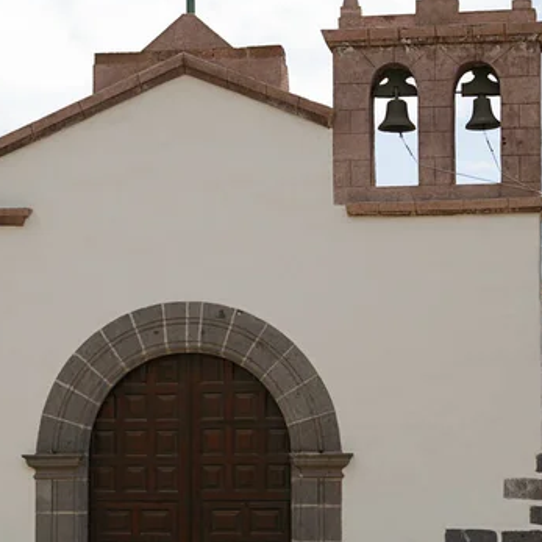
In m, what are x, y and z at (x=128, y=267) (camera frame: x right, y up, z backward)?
(-1.06, 0.02, -12.07)

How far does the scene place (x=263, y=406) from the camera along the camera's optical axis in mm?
11892

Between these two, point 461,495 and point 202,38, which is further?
point 202,38

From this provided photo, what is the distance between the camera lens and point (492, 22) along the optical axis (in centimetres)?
1182

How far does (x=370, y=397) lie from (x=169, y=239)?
191cm

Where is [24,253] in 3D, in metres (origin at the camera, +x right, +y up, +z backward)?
(-1.85, 0.13, -12.18)

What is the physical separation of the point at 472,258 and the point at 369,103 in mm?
1378

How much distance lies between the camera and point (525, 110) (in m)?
11.8

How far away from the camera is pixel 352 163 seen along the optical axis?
1188cm

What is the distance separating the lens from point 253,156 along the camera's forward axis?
39.5 ft

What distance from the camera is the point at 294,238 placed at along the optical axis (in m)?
11.9

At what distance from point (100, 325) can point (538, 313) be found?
3212 mm

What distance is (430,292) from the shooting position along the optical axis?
38.4ft

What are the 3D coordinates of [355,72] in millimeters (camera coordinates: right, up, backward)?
(625, 1470, -11978)

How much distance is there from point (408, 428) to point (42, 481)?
270 centimetres

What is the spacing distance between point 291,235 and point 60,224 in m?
1.76

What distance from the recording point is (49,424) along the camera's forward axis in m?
11.9

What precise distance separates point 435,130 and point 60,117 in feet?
9.21

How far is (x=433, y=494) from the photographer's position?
11543 millimetres
